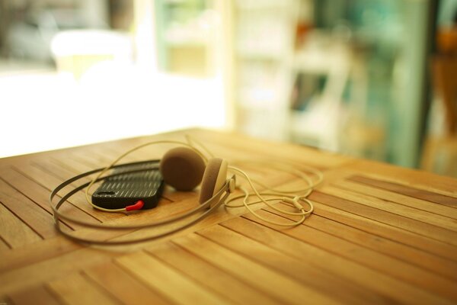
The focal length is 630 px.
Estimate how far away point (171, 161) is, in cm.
73.4
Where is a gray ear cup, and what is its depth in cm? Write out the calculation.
Pixel: (213, 178)
Endpoints: (202, 203), (222, 158)
Size in pixels = √((222 - 202)² + (203 - 158)²) = 49 px
Real size ≈ 5.2 cm
Depth = focal length · real size / size in pixels = 630 · 5.2 / 49 = 66.9 cm
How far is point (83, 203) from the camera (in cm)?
70.7
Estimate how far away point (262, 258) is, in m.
0.586
